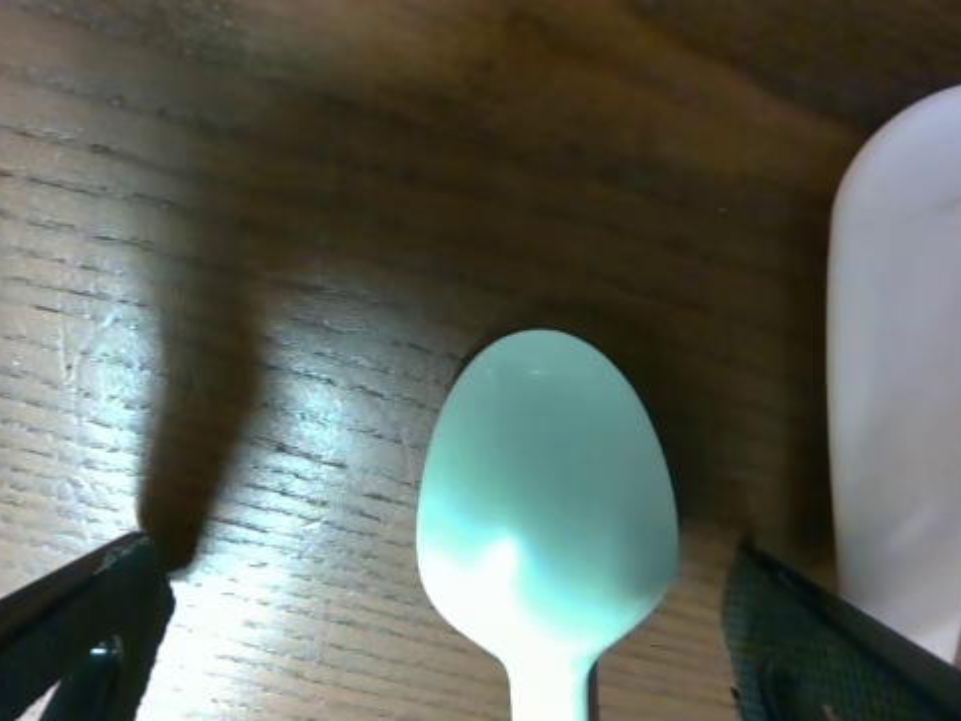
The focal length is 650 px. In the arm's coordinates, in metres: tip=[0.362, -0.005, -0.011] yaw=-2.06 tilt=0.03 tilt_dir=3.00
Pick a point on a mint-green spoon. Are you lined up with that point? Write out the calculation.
Mint-green spoon: at (547, 523)
Where the gripper would land: (435, 596)
Error right in the image ≈ 0.013 m
Error up in the image ≈ 0.020 m
Image right, in the arm's axes = (cos(yaw), sin(yaw)) = (cos(-2.06), sin(-2.06)) = (-0.470, -0.883)
Image up, in the arm's axes = (-sin(yaw), cos(yaw)) = (0.883, -0.470)
Move = error right * image right + error up * image up = 0.013 * (-0.470, -0.883) + 0.020 * (0.883, -0.470) = (0.012, -0.021) m
New position = tip + move = (0.362, -0.005) + (0.012, -0.021) = (0.374, -0.026) m
Distance to move = sqrt(0.012^2 + (-0.021)^2) = 0.024 m
Lined up (within 0.02 m)? 0.024 >= 0.02, so no
